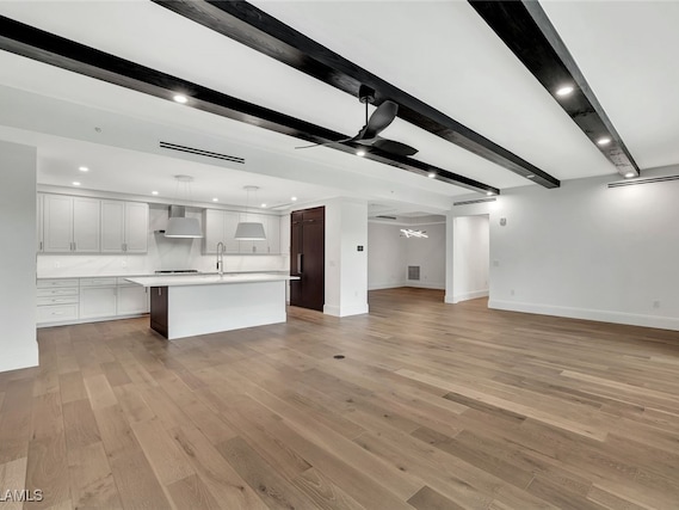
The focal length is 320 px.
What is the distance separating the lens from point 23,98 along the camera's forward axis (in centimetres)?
319

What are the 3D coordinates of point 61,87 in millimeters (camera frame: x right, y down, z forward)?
(-2659, -1599, 3131)

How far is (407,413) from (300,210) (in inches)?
241

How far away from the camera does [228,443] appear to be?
2262 millimetres

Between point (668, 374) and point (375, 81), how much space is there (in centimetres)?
447

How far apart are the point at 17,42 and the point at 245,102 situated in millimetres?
1654

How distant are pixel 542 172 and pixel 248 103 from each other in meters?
5.47

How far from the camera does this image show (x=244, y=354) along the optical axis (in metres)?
4.31

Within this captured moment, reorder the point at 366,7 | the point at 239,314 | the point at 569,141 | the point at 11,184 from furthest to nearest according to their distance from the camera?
the point at 239,314, the point at 569,141, the point at 11,184, the point at 366,7

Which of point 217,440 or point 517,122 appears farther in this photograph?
point 517,122

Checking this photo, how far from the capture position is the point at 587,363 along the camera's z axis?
394 cm

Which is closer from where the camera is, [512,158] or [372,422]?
[372,422]

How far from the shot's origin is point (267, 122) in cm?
353

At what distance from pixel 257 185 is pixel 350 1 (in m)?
4.00

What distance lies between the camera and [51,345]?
4656 mm

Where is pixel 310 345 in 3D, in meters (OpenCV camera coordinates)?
(-0.41, 1.31, 4.70)

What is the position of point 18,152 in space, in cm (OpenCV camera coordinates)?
(-356, -114, 363)

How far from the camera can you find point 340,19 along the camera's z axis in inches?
85.7

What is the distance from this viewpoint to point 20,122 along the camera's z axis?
126 inches

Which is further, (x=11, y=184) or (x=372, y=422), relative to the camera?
(x=11, y=184)

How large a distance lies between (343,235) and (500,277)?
4060mm

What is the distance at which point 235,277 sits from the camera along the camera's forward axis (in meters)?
6.26

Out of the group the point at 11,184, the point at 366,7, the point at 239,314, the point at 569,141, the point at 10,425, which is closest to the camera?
the point at 366,7
